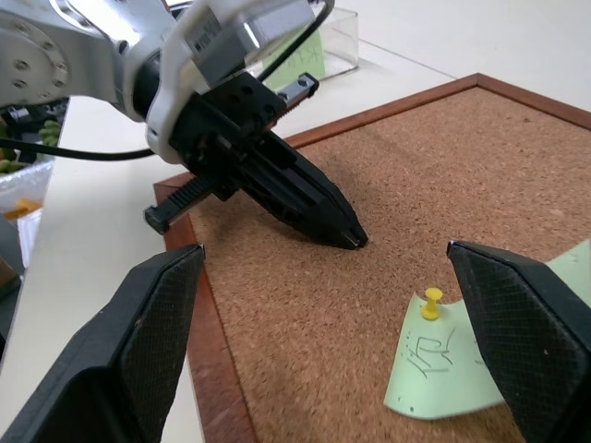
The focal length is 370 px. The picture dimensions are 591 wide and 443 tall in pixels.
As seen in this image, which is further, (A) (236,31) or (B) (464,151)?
(B) (464,151)

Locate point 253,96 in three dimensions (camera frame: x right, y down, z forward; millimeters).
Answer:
(-18, -61, 177)

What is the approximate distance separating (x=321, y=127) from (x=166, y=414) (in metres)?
0.246

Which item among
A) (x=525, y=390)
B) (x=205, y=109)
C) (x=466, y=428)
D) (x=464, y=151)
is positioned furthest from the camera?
(x=464, y=151)

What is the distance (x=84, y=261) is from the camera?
0.220 metres

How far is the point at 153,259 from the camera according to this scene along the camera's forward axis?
0.275 feet

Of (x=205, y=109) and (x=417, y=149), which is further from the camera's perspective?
(x=417, y=149)

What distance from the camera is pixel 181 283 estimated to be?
8.3cm

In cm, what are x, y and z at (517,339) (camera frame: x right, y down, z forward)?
(4.6, 2.4, 7.3)

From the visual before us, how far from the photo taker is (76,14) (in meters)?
0.183

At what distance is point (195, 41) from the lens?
0.447 ft

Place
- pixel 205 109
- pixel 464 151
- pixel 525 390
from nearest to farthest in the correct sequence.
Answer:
pixel 525 390 < pixel 205 109 < pixel 464 151

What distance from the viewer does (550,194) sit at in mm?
195

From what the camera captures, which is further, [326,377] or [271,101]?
[271,101]

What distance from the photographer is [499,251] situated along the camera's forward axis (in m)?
0.087

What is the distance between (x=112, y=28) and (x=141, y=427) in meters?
0.191

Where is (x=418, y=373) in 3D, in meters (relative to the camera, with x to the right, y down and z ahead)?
(0.048, 0.057, 0.135)

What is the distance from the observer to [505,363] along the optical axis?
7.7 centimetres

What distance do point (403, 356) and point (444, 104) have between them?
8.82 inches

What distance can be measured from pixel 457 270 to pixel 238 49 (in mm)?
104

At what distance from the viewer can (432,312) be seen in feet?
0.492

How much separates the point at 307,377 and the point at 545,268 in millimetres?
96
